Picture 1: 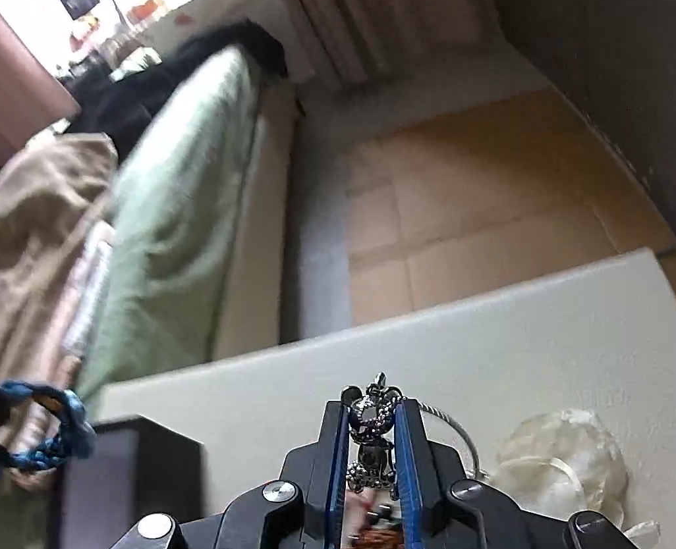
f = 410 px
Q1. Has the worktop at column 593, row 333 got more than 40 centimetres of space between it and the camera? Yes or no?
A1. no

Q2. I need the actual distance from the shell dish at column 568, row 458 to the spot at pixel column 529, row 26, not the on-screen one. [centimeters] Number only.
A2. 129

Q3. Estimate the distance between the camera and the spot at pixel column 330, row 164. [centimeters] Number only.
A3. 120

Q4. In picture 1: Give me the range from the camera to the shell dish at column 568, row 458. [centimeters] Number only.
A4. 14

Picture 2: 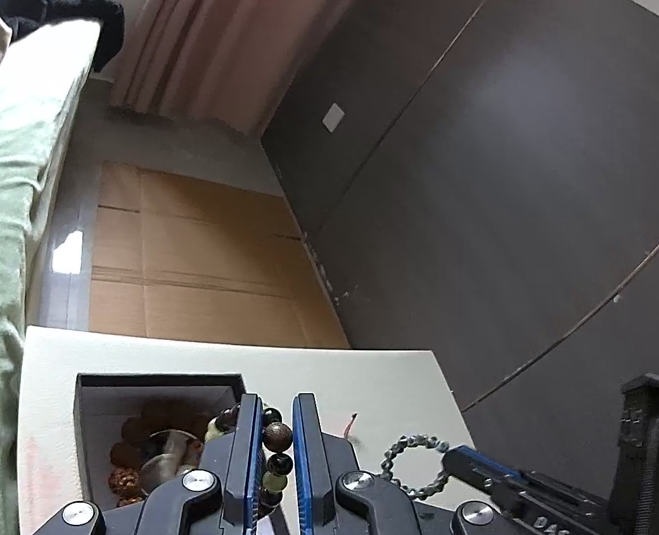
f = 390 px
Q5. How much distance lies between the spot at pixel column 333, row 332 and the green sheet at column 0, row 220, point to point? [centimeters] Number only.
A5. 92

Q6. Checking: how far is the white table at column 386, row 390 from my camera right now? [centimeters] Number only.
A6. 39

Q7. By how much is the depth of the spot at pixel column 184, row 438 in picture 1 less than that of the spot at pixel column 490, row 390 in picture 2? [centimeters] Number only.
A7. 51

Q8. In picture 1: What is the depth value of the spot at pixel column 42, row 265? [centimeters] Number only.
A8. 45

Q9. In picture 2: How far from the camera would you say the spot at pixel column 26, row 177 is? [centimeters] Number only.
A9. 32

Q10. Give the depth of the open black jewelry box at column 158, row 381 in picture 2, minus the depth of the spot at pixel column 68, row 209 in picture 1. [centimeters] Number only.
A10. -30

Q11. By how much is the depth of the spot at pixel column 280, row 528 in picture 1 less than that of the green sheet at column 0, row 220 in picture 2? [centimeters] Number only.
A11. 20

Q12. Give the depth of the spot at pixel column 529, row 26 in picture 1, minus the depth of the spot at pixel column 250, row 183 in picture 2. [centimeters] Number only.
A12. -44

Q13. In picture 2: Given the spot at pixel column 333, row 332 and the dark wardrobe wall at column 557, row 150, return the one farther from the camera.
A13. spot at pixel column 333, row 332

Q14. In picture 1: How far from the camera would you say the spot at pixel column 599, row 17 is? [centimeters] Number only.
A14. 58

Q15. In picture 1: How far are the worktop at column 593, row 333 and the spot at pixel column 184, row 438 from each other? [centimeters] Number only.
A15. 25

